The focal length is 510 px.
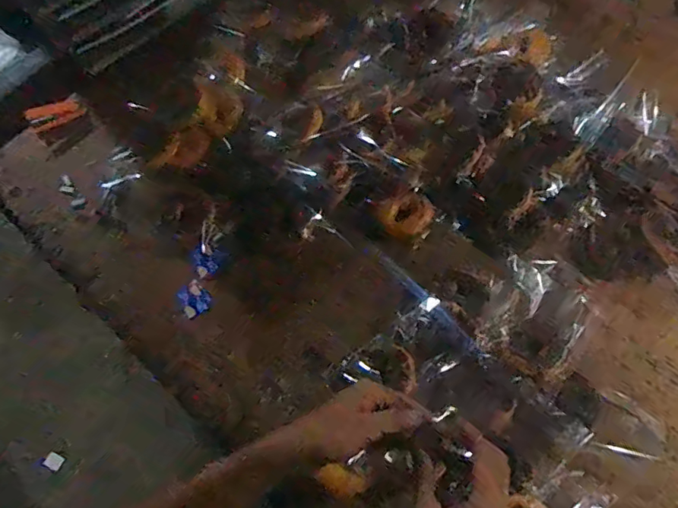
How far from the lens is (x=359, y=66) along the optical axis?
0.80 m

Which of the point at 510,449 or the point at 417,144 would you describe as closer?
the point at 510,449

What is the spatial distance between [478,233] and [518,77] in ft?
0.90

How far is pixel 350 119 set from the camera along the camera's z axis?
788mm

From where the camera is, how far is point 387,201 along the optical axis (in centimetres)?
80.8

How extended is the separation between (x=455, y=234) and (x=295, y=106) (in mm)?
328

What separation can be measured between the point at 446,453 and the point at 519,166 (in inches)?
19.41

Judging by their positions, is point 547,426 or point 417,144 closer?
point 547,426

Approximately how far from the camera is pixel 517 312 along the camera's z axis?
0.72 m

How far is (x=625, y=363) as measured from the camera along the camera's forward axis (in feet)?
2.34

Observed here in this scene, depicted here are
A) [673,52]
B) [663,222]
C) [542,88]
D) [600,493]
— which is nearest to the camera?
[600,493]

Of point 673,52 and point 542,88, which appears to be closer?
point 542,88

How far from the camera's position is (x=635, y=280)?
2.416 ft

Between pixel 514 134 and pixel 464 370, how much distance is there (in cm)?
38.7

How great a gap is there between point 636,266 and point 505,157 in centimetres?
25.1

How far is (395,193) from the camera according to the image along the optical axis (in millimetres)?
810

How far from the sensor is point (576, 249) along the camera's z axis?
0.77 meters

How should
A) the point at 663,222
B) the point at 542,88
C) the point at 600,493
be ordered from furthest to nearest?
the point at 542,88 > the point at 663,222 > the point at 600,493

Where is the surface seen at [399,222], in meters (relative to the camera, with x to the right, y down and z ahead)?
(0.096, -0.050, 0.806)

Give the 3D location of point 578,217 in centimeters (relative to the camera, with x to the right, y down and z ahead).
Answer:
(36.9, -5.5, 78.2)

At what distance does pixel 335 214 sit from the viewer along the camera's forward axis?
0.80m

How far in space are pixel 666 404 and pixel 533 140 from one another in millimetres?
425

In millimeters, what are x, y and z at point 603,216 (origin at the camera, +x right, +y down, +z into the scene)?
(402, -57, 774)
